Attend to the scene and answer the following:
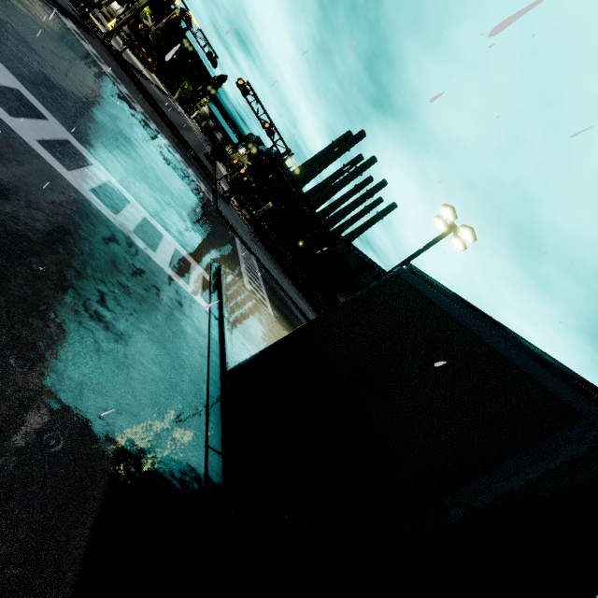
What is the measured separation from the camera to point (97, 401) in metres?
4.26

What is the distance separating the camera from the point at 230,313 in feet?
35.4

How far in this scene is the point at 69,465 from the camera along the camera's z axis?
3432 mm

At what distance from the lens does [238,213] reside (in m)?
36.6

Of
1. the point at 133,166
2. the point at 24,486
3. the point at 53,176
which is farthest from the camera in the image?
the point at 133,166

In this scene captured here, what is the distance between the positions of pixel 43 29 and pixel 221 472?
20346 millimetres

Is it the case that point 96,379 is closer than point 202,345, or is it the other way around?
point 96,379

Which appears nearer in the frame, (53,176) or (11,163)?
(11,163)

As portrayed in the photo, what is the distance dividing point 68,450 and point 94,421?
52 centimetres

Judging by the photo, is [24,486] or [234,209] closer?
[24,486]

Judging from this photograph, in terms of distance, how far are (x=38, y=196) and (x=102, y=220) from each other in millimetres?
1620

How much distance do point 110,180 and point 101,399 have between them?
806cm

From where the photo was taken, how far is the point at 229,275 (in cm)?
1412

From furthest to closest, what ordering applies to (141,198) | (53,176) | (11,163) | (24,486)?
(141,198) > (53,176) > (11,163) > (24,486)

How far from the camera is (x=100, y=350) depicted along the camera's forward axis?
4.88 m

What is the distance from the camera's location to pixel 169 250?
402 inches

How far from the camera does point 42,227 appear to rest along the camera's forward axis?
550 cm

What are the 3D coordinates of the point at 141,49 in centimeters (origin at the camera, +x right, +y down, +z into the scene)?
(-3118, -4950, 5922)

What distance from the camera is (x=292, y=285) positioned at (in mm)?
40562

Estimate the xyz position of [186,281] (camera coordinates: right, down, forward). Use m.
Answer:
(-3.70, -0.57, 9.81)

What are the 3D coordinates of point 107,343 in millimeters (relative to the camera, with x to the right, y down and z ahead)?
(-3270, 760, 5117)

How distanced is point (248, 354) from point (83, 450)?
20.3ft

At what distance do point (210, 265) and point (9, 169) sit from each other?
7.77 m
